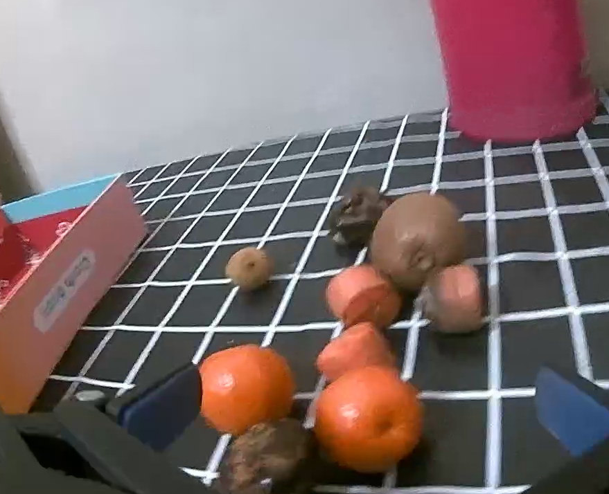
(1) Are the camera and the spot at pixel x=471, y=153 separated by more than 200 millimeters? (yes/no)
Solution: Yes
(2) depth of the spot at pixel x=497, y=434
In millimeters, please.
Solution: Roughly 180 millimeters
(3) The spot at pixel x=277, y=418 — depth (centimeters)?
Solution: Roughly 20.6 centimeters
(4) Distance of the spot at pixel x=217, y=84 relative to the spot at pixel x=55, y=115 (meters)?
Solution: Roughly 0.274 meters
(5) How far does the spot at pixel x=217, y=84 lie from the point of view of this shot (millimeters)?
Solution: Roughly 565 millimeters
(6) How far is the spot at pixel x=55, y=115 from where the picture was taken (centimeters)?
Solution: Roughly 65.9 centimeters
